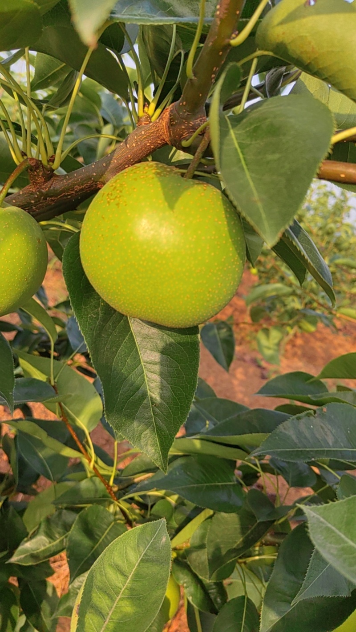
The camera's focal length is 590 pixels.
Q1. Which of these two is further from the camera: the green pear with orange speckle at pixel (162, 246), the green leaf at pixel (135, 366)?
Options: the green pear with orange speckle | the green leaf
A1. the green leaf

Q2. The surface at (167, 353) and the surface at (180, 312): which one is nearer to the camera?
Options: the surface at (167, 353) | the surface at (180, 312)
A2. the surface at (180, 312)

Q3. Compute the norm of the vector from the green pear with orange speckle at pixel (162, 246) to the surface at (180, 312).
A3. 33 millimeters

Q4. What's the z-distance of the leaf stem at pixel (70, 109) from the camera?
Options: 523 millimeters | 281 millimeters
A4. 281 millimeters

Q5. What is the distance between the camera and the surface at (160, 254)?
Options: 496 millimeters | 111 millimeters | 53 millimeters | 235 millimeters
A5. 235 millimeters

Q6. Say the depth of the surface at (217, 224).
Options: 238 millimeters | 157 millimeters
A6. 238 millimeters

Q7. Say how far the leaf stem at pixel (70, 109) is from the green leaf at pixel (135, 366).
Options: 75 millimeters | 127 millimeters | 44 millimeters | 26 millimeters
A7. 127 millimeters

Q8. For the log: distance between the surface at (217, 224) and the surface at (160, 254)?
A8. 26 millimeters

